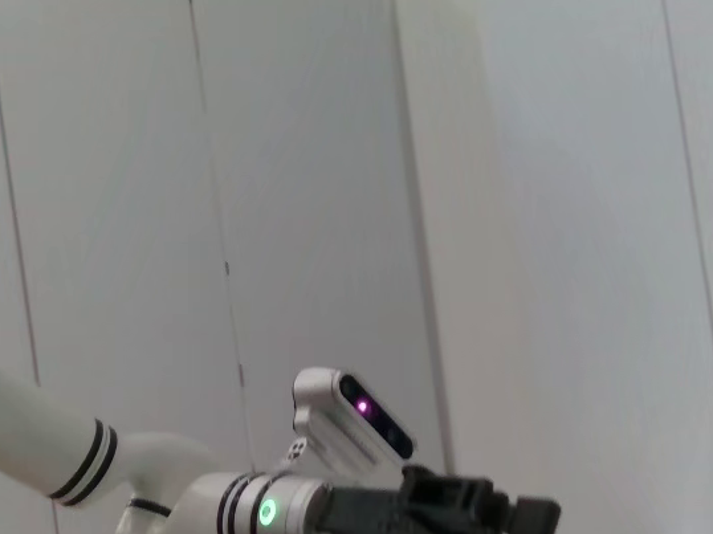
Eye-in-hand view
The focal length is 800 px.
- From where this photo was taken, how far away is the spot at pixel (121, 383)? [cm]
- 151.6 centimeters
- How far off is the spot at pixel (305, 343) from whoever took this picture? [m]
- 1.483 meters
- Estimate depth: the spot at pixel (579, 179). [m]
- 0.870 meters
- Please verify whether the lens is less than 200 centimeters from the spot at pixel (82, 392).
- yes
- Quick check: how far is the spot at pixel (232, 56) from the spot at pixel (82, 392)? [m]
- 0.691 meters
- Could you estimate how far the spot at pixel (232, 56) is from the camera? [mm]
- 1471 millimeters
